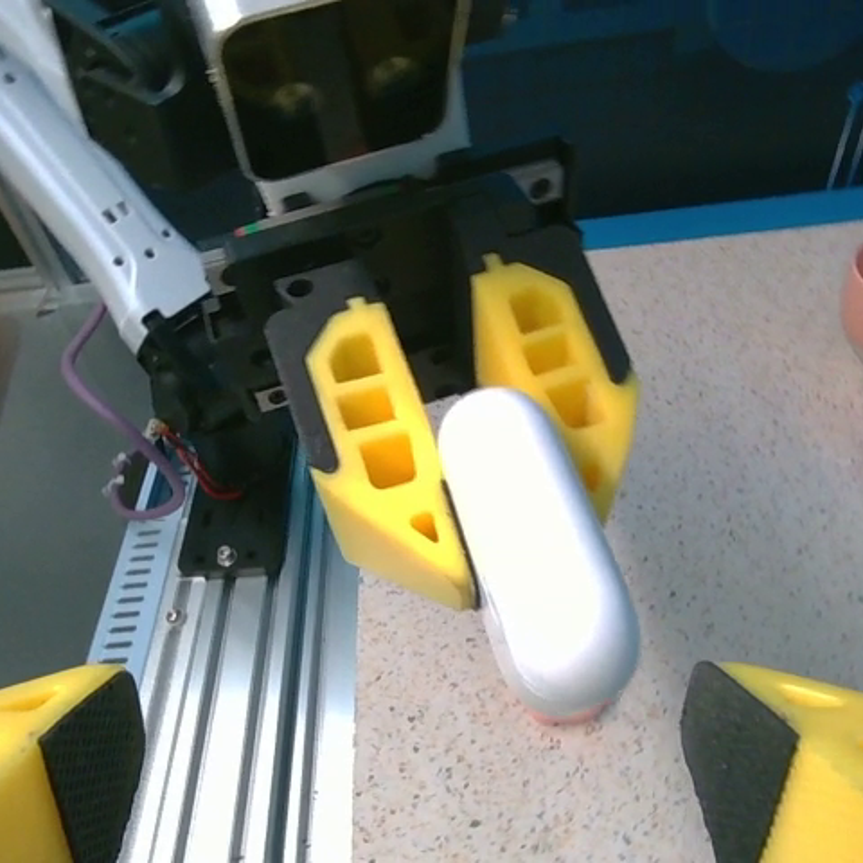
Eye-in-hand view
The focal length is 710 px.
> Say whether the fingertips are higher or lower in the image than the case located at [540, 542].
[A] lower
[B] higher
A
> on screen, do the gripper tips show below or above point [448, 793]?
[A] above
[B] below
A
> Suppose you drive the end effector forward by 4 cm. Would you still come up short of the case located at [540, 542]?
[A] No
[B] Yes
A
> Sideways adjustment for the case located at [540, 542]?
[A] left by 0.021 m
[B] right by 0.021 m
B
